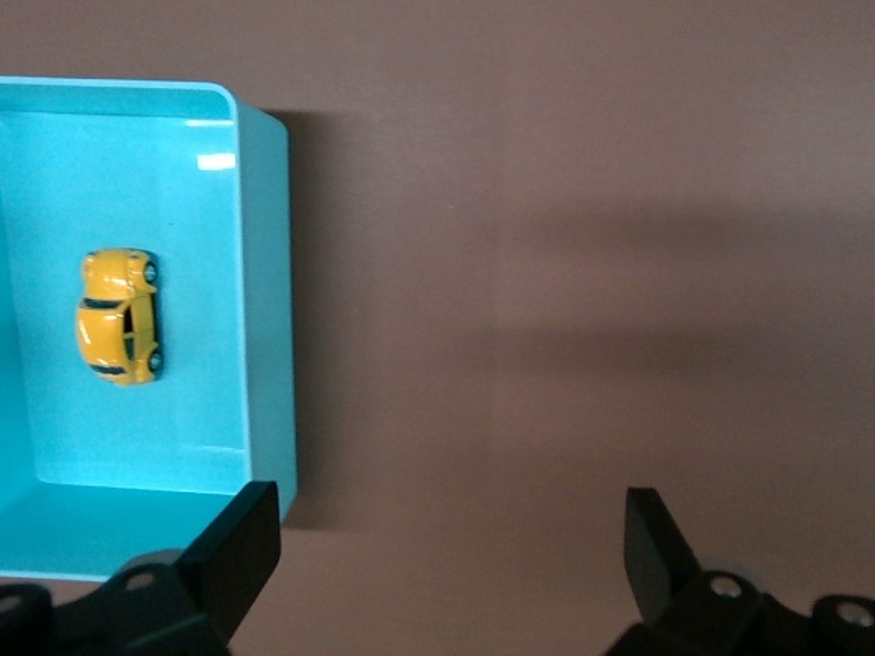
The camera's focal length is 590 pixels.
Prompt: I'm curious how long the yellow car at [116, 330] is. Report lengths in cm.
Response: about 10.3 cm

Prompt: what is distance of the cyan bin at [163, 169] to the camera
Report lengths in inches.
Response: about 17.1 in

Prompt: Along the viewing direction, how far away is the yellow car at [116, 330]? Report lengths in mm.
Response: about 423 mm

